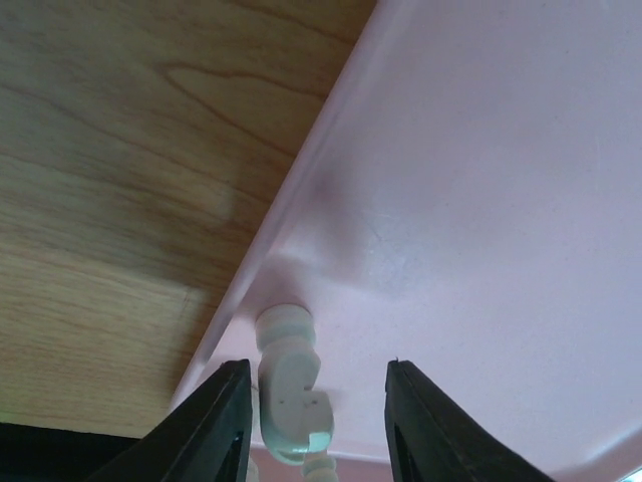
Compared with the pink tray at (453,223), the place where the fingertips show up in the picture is lower.
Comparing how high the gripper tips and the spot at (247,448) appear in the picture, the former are higher.
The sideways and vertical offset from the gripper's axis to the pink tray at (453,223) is 3.5 centimetres right and 3.3 centimetres up.
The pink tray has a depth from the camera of 10.3 centimetres.
